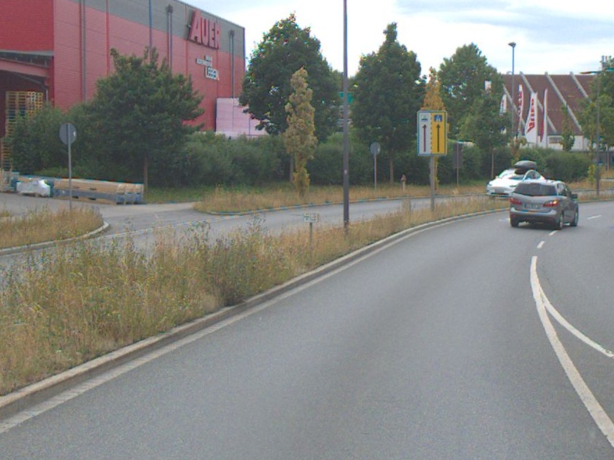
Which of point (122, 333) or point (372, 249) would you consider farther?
point (372, 249)

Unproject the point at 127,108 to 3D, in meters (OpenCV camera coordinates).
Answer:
(-8.15, -5.26, 54.80)

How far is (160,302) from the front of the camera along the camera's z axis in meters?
14.0

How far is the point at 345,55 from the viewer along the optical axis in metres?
32.0

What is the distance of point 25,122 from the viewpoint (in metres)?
58.8

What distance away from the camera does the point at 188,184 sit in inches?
2406

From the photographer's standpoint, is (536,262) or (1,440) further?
(536,262)

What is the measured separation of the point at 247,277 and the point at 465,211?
3273cm

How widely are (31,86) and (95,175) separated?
981 centimetres

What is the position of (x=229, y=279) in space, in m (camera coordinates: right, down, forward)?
(-1.03, 0.62, 15.94)

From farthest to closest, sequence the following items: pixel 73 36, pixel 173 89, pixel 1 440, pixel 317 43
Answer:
pixel 317 43 > pixel 73 36 > pixel 173 89 > pixel 1 440

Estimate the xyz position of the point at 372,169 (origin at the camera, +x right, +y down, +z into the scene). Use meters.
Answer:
(4.08, -3.62, 75.67)

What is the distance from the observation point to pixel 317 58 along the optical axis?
67076mm

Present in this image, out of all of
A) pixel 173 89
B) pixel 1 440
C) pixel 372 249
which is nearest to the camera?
pixel 1 440

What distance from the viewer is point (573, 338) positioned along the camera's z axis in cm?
1469

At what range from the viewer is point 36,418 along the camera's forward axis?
8.67m

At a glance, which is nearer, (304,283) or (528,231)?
(304,283)

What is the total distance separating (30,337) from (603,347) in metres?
6.54

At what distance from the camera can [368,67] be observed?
76.9m

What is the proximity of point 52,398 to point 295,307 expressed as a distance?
7633mm

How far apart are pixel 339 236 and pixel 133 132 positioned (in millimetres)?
24430

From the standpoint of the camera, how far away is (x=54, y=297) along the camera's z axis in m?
11.5

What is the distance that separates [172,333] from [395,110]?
63.3 metres
